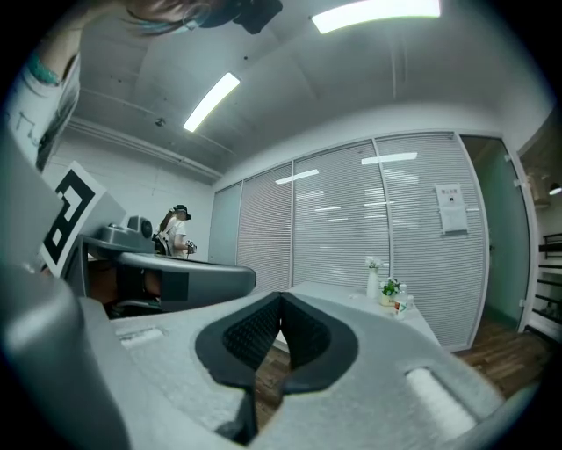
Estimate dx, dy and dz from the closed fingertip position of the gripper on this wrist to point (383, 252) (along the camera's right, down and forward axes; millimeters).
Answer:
(1001, 219, 994)

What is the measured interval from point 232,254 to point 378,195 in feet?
7.784

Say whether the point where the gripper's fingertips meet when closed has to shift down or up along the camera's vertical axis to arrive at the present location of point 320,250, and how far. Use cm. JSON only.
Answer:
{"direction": "down", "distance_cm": 23.6}

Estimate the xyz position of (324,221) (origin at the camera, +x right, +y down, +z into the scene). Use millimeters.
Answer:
(497, -44, 1500)

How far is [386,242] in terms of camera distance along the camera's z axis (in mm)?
1097

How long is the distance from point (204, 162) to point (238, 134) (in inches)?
42.68

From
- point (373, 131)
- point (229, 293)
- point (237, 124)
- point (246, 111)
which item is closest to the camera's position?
point (229, 293)

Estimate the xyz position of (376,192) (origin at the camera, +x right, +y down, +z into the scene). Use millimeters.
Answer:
(1001, -348, 1212)

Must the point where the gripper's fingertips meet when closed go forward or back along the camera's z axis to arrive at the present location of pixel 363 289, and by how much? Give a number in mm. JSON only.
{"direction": "forward", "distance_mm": 960}

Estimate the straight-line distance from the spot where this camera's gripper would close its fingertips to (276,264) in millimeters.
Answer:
1733

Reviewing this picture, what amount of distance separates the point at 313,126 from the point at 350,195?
1298 mm

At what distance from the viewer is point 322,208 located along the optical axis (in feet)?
5.034

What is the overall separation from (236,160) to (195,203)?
1.385 meters

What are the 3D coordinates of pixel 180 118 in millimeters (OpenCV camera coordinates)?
(-2041, -2151, 1843)

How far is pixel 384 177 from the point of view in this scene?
1160 mm

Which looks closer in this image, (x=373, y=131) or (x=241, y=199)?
(x=373, y=131)

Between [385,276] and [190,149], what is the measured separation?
164.54 inches

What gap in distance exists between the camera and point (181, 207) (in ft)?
4.972

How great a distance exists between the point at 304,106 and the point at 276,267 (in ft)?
9.206

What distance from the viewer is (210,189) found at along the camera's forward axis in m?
3.096

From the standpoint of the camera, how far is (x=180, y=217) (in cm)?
149.9

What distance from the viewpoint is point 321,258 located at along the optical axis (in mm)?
1449

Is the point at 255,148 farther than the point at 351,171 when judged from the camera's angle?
Yes

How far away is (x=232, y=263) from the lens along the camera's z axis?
89.84 inches

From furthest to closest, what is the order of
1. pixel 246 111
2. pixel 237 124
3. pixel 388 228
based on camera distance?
pixel 237 124 → pixel 246 111 → pixel 388 228

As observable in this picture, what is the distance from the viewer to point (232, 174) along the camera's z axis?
274.5 cm

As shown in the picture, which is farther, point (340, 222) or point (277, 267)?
point (277, 267)
